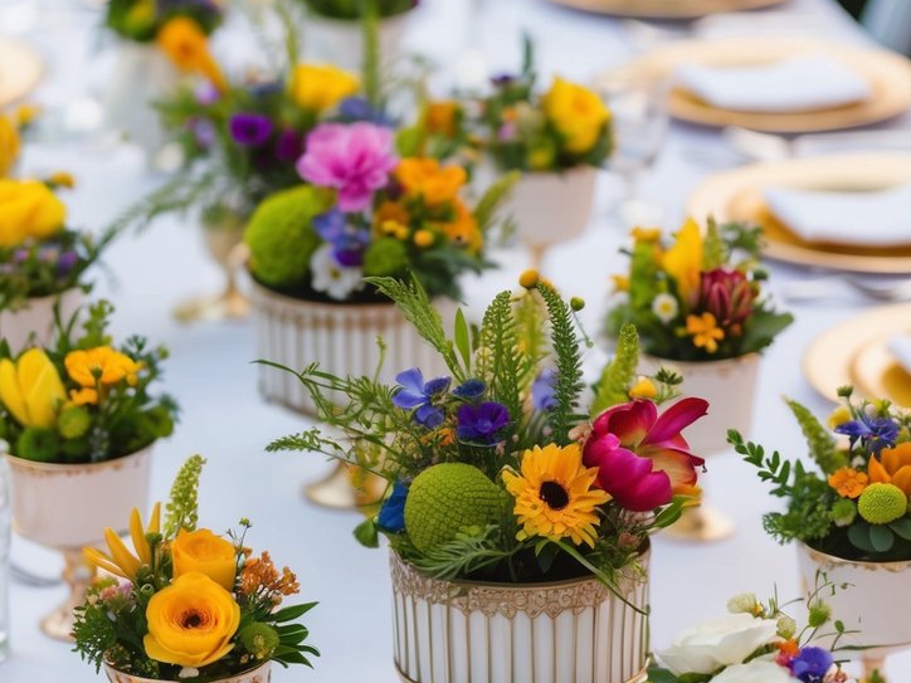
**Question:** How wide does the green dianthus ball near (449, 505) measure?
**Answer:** ~0.06 m

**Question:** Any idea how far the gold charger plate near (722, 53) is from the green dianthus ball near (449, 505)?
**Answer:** ~1.65 m

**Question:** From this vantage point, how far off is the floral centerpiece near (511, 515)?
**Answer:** ~1.89 m

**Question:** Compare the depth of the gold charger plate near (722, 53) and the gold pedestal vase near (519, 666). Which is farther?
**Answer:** The gold charger plate

